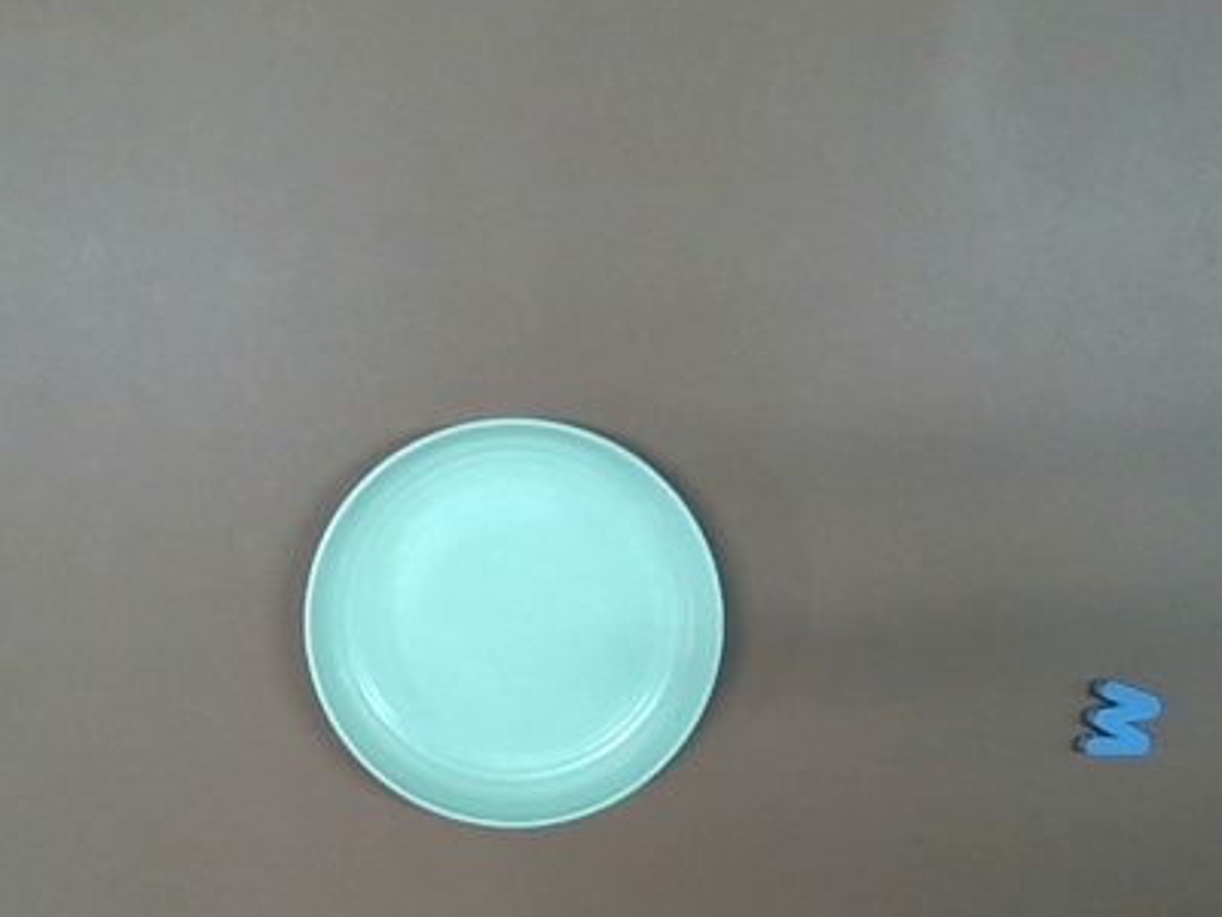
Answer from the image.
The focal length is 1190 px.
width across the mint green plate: 0.20 m
